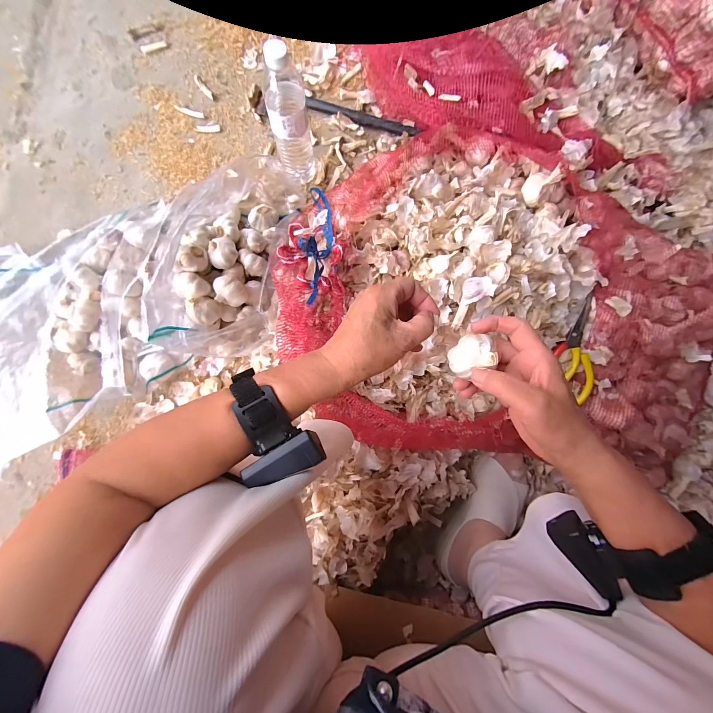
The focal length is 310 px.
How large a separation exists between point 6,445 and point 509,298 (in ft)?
2.644

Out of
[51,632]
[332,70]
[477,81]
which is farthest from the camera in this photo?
[332,70]

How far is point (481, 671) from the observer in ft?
0.894

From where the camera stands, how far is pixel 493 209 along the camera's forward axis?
1.527 ft

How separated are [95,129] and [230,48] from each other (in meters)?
0.320

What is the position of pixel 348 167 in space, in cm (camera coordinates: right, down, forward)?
(-1.5, -36.9, 61.1)

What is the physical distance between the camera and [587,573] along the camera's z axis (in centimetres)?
29.1

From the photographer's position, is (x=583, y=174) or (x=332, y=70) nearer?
(x=583, y=174)

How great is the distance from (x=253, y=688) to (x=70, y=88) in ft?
3.350

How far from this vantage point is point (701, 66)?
1.547 feet

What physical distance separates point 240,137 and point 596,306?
2.356 feet

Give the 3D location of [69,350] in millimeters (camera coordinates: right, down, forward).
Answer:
(-518, -11, 564)

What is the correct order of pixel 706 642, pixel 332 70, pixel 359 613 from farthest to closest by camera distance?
pixel 332 70, pixel 359 613, pixel 706 642

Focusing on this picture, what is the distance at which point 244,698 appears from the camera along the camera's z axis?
0.462ft

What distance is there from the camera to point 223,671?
138 millimetres

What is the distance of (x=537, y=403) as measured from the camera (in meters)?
0.249

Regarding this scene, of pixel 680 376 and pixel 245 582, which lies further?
pixel 680 376

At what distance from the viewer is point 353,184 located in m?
0.525

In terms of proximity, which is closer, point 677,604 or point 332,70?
point 677,604

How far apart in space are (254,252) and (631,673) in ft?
2.126

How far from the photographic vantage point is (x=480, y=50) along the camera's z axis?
1.671ft

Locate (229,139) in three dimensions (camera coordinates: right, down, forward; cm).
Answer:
(-25.3, -43.3, 62.4)

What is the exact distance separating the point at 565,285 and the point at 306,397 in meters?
0.437
